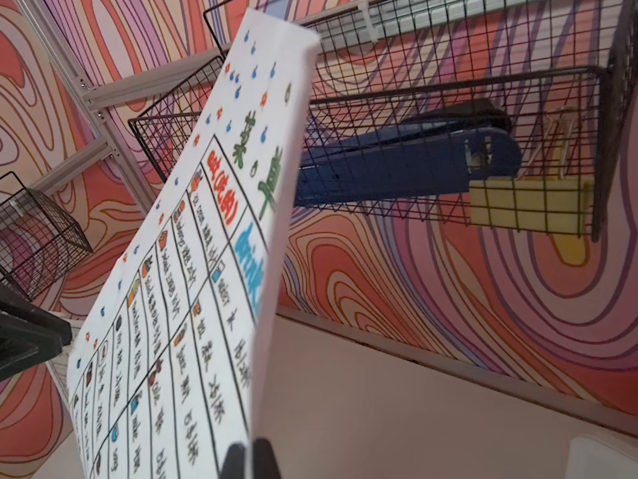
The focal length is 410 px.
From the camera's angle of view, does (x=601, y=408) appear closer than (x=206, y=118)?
No

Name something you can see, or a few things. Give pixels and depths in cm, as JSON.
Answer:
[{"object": "yellow binder clip", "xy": [528, 208], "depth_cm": 23.0}, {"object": "blue stapler", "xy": [402, 163], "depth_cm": 28.5}]

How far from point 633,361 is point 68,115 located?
922 mm

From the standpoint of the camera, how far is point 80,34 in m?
0.654

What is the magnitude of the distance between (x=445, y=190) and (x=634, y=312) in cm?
31.2

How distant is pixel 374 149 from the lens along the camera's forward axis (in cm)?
29.0

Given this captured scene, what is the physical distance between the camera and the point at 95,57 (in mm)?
668

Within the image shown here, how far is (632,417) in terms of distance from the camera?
1.715 feet

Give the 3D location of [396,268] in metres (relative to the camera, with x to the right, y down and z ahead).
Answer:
(0.104, 0.038, 0.615)

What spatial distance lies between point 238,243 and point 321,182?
0.190 m

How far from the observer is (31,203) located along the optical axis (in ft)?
2.179

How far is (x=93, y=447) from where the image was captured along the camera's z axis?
0.187 meters

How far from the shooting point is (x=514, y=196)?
0.751 feet

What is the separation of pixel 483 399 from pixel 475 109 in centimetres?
40.0

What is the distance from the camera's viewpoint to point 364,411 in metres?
0.597

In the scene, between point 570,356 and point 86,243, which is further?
point 86,243

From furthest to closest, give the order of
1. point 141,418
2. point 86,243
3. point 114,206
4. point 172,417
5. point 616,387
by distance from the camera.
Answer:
1. point 114,206
2. point 86,243
3. point 616,387
4. point 141,418
5. point 172,417

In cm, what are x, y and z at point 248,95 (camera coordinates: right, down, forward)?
(-3.0, -5.5, 16.0)
